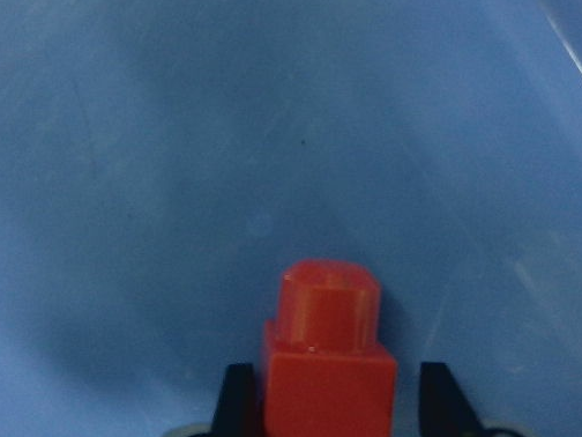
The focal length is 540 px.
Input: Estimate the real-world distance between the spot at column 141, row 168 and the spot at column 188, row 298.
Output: 3.9 centimetres
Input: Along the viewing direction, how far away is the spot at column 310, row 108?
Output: 15.4 centimetres
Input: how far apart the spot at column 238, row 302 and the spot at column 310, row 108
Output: 6.0 centimetres
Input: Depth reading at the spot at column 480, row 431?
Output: 12.1 centimetres
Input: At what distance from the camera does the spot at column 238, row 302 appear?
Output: 15.6 centimetres
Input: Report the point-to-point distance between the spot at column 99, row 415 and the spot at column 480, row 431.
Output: 10.3 centimetres
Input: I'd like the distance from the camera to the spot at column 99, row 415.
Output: 15.5 centimetres
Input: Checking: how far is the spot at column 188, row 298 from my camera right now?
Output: 15.4 centimetres
